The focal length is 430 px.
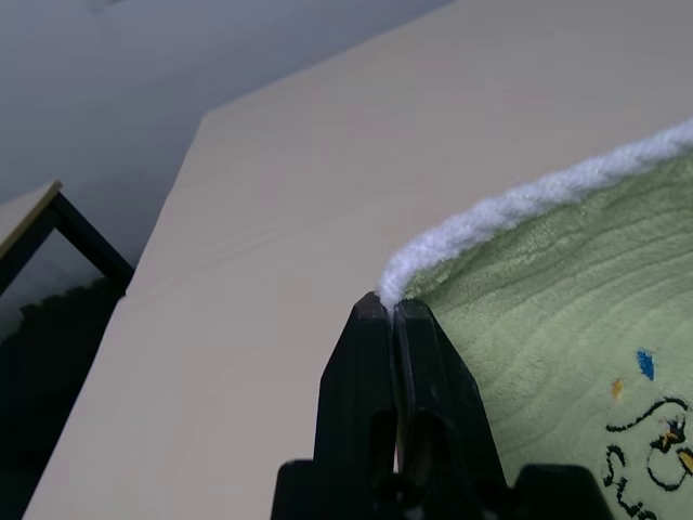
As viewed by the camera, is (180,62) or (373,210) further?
(180,62)

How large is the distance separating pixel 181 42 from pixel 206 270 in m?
1.05

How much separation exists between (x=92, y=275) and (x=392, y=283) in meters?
2.08

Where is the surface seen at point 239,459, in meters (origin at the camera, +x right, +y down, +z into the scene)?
(-0.071, 0.132, 0.294)

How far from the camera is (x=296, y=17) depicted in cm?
121.5

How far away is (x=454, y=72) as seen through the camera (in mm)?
622

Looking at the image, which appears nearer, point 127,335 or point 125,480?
point 125,480

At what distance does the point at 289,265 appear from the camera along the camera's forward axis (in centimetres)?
43.4

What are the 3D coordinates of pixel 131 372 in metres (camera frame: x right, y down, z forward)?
(-0.203, 0.100, 0.410)

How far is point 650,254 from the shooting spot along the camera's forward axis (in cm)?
16.7

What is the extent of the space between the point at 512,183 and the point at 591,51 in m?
0.27

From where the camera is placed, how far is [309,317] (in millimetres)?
368

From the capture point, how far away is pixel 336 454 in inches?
2.77

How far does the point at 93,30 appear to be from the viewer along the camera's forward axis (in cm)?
120.7

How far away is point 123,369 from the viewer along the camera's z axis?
0.42 meters

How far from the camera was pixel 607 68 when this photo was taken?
18.51 inches

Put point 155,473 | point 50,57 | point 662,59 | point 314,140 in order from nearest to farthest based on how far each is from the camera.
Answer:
1. point 155,473
2. point 662,59
3. point 314,140
4. point 50,57

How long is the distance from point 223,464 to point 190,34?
4.227 ft

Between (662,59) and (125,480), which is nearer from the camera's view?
(125,480)

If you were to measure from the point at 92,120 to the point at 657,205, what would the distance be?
1.59 metres

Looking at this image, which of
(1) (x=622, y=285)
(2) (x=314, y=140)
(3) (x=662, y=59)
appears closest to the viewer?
(1) (x=622, y=285)

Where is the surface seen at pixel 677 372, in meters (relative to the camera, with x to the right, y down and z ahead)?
(0.131, 0.041, 0.166)

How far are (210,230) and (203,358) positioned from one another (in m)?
0.22
